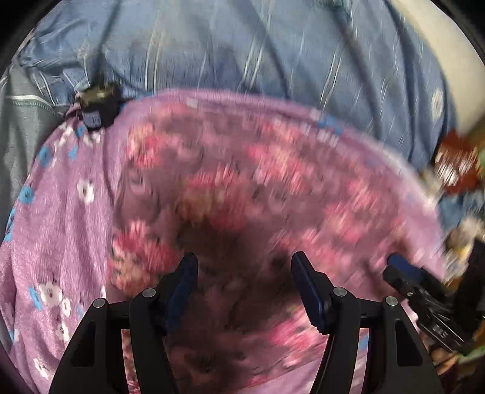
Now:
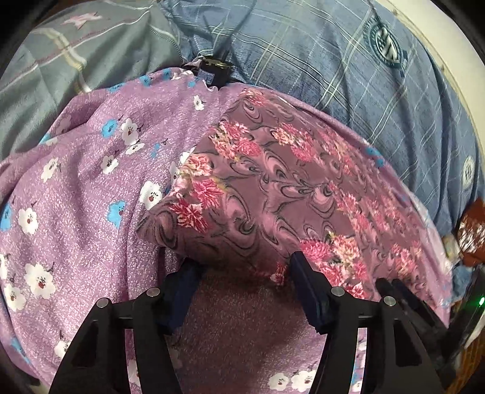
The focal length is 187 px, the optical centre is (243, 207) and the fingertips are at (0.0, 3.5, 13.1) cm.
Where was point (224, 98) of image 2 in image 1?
[112, 156]
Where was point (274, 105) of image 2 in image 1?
[173, 142]
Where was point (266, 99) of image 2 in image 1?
[161, 137]
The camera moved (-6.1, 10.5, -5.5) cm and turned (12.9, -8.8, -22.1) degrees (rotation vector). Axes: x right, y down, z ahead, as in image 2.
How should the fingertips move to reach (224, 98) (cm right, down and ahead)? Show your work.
Match in image 1: (112, 156)
Lens distortion: noticeable, but triangulation still works here
Without the rotation = (112, 156) rotated by (-12.9, 8.8, 22.1) degrees = (173, 167)
Shift in y = 167 − 98 = 69 px
Pixels from centre = 167 − 207 = -40 px
Depth = (focal length × move down − pixels from centre × move ahead) / shift = (187 × 10.5 − (-40) × (-5.5)) / 69 = (1963.5 − 220) / 69 = 1743.5 / 69 = 25.3 cm
Right of the camera ≈ -3.1 cm
Down from the camera ≈ -16.8 cm
Offset = (right, down, depth) − fingertips = (-3.1, -16.8, 25.3) − (0.0, 3.5, 13.1) = (-3.1, -20.3, 12.2) cm
Would closing now pinch that exact spot? no
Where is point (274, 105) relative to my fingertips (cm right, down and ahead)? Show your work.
Match in image 1: (173, 142)
Lens distortion: too large to triangulate
Depth ≈ 22.8 cm
Right of the camera ≈ 4.2 cm
Down from the camera ≈ -14.1 cm
Offset = (right, down, depth) − fingertips = (4.2, -14.1, 22.8) − (0.0, 3.5, 13.1) = (4.2, -17.6, 9.7) cm
Would closing now pinch that exact spot? no
